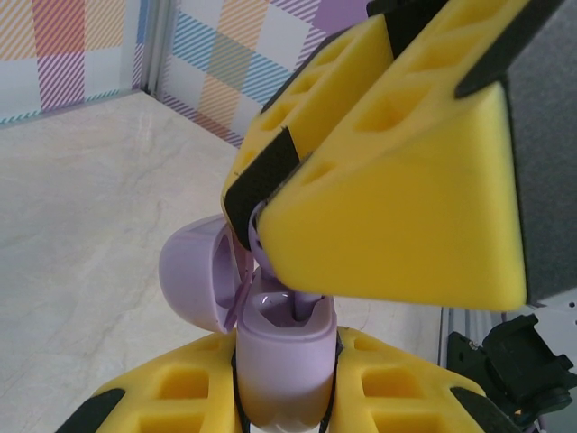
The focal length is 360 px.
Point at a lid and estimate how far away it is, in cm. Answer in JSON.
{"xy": [205, 266], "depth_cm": 6.8}
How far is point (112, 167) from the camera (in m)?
0.54
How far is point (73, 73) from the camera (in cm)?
61.2
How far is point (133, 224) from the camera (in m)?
0.47
